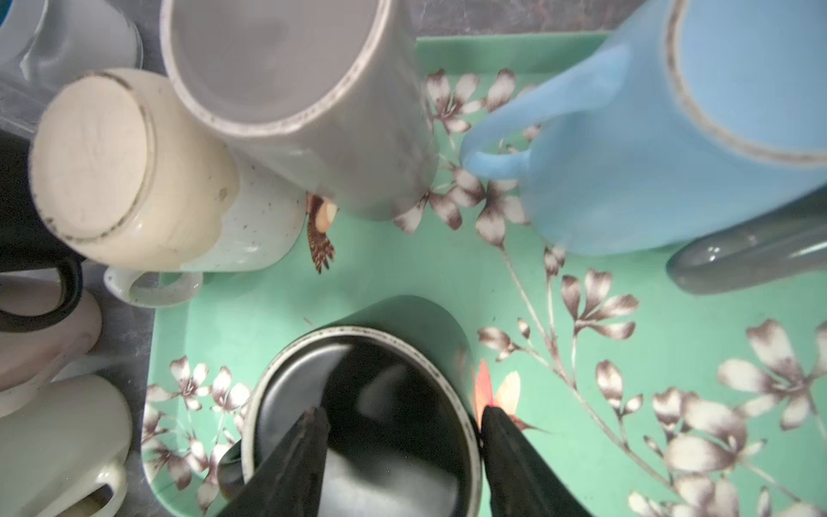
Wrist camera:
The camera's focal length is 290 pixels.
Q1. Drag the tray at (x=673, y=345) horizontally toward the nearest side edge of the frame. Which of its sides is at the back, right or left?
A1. left

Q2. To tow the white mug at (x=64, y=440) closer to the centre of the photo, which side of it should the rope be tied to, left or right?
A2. right

